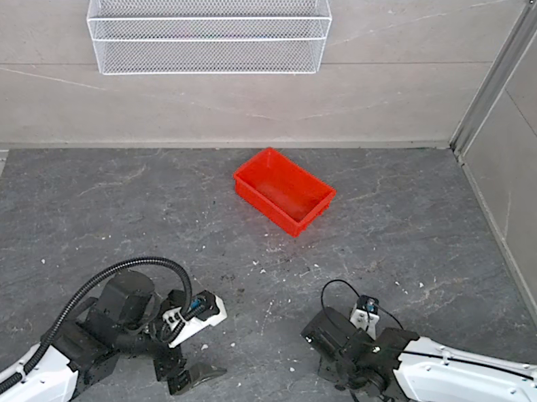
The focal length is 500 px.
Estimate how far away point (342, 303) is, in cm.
96.4
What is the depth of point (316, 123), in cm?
122.1
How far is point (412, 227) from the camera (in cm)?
108.5
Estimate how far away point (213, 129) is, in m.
1.234
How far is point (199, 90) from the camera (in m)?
1.154
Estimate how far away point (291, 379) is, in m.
0.871
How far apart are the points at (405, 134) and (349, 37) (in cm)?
34.0
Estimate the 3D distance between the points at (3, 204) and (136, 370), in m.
0.505
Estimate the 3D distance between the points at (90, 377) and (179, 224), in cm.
52.3
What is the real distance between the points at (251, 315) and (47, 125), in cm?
68.4
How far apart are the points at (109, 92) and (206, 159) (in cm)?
28.1
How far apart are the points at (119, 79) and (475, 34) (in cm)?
77.2
